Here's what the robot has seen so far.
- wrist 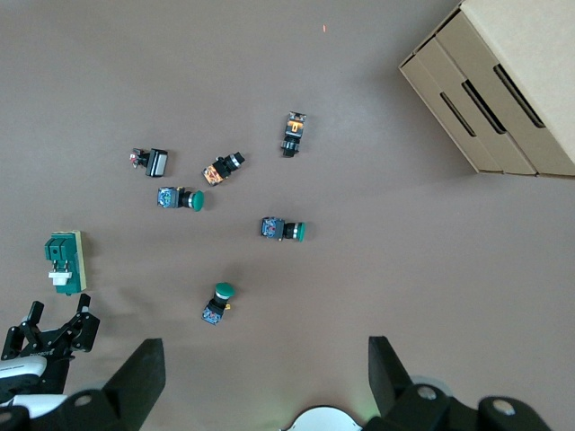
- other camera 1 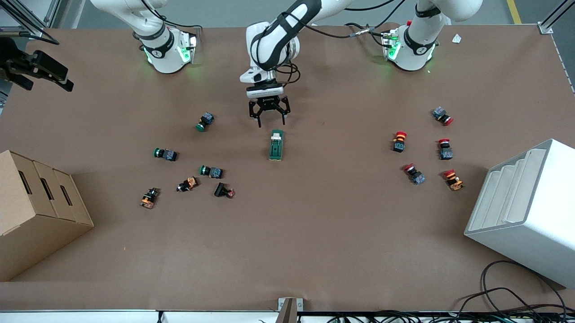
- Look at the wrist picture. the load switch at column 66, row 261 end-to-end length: 4.8 inches
